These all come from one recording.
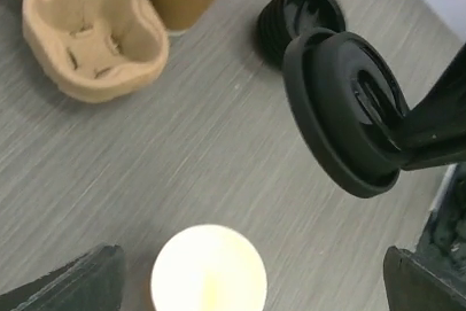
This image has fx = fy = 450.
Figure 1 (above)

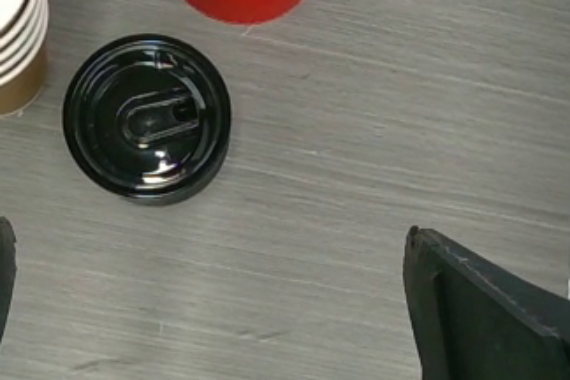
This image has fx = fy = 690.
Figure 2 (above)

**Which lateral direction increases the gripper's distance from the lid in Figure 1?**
left

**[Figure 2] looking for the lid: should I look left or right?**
left

